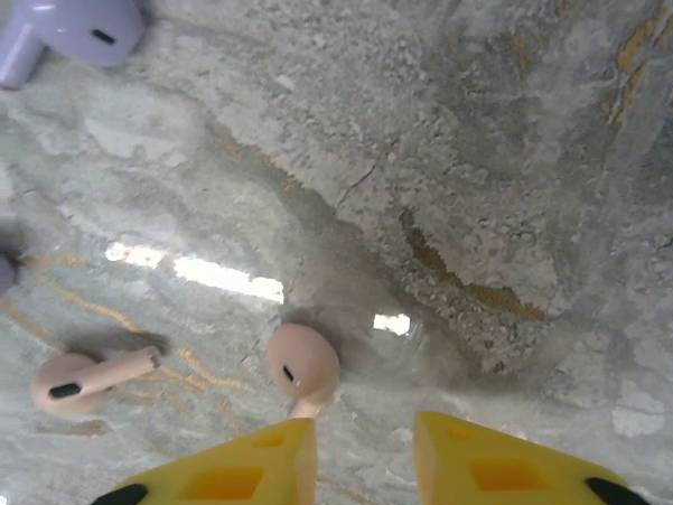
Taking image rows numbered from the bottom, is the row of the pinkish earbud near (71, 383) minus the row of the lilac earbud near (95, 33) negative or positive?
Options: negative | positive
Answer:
negative
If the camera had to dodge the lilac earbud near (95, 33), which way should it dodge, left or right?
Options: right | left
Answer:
right
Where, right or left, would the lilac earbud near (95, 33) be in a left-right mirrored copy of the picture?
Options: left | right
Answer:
right
